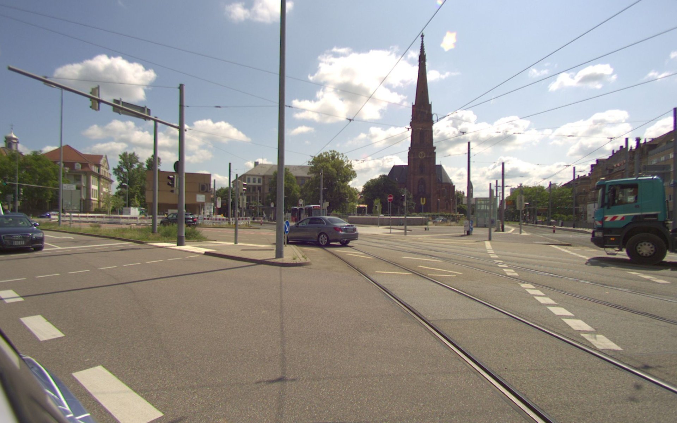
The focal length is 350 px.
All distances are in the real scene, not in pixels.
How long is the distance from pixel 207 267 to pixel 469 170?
25.4 metres

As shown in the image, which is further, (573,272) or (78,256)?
(78,256)

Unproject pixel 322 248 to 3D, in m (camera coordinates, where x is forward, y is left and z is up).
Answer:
(16.25, 0.48, -1.73)

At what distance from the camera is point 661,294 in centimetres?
668

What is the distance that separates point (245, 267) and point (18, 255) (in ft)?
32.5

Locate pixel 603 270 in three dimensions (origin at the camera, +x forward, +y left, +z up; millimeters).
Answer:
(9770, -7504, -1618)

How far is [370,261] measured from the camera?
11.3 m

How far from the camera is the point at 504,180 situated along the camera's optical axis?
124 ft

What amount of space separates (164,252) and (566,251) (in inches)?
677

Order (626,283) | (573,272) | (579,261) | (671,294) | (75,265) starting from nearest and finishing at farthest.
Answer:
(671,294) < (626,283) < (573,272) < (75,265) < (579,261)

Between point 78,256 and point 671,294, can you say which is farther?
point 78,256

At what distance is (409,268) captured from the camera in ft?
32.9

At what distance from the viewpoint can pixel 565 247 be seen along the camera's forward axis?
18.3 metres

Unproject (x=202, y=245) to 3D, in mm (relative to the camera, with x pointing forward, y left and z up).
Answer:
(18050, 6680, -1733)

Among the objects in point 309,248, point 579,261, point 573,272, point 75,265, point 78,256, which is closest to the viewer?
point 573,272

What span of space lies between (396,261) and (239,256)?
16.8 feet

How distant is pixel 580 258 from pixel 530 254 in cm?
179

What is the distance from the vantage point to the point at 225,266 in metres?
10.3

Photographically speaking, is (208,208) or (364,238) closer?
(364,238)

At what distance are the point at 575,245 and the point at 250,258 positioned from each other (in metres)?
17.5

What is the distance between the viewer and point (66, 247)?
638 inches

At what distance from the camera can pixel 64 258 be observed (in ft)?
40.3

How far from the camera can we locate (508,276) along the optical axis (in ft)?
28.0
